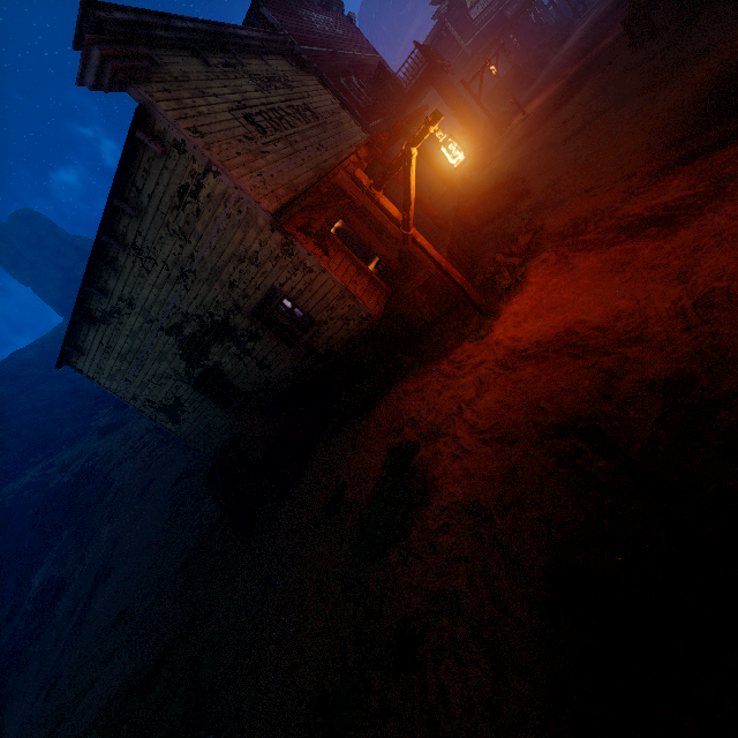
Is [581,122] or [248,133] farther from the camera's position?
[581,122]

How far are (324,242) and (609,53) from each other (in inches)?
539

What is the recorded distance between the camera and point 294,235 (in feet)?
26.4

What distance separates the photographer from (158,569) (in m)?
13.5

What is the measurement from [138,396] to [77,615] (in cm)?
1193

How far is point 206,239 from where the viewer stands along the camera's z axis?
28.0 feet

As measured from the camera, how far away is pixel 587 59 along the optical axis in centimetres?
1580

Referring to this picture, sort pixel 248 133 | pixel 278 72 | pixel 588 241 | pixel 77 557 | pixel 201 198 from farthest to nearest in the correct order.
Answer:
pixel 77 557, pixel 278 72, pixel 248 133, pixel 201 198, pixel 588 241

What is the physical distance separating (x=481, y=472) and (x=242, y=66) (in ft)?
41.3

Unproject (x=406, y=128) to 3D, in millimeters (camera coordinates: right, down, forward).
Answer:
(1123, -7203, 11055)

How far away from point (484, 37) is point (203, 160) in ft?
111

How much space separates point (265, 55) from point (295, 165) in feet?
18.4

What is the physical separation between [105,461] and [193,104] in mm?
27111

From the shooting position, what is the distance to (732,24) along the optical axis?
282 inches

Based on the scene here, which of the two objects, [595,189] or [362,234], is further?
[362,234]

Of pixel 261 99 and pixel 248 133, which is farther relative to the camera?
pixel 261 99

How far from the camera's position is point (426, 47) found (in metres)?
18.8

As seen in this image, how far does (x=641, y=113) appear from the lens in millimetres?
7676

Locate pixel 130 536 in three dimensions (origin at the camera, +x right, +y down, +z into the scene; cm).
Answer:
(-1149, 810, 1781)

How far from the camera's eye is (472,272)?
28.8ft

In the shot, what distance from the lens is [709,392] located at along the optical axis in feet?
9.77

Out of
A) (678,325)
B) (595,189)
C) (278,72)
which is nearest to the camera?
(678,325)

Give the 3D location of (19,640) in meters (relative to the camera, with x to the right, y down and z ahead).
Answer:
(-19.58, 15.19, 20.64)
